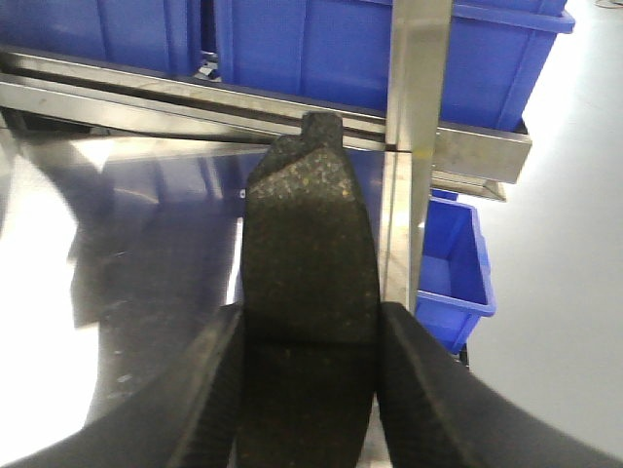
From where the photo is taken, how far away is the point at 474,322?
3.285 feet

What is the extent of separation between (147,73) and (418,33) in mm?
386

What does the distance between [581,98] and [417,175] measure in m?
2.319

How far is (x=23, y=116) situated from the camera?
732 millimetres

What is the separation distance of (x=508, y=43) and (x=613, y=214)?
145.9 cm

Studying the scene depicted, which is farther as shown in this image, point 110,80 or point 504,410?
point 110,80

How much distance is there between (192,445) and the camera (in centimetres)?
7.0

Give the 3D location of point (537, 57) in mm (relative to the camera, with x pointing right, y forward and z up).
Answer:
(291, 623, 211)

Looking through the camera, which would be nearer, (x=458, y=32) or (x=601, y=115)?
(x=458, y=32)

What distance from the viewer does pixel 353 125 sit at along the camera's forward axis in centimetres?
67.2

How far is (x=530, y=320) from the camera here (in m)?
1.414

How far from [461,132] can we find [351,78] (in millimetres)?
169

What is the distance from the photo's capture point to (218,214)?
1.741 ft

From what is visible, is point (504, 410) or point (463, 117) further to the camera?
point (463, 117)

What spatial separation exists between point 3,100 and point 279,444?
0.763 metres

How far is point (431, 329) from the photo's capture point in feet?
3.507

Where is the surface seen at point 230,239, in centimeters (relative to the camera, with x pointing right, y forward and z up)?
(-8.3, 49.5, -1.9)

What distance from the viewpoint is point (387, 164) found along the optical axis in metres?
0.605

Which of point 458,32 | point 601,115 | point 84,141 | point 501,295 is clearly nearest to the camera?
point 458,32

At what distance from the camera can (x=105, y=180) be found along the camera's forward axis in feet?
1.947

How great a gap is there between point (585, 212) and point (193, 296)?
177.1cm

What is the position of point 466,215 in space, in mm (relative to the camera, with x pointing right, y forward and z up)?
(394, 1224, 13)

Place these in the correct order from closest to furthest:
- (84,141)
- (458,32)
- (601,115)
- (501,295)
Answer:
(458,32), (84,141), (501,295), (601,115)
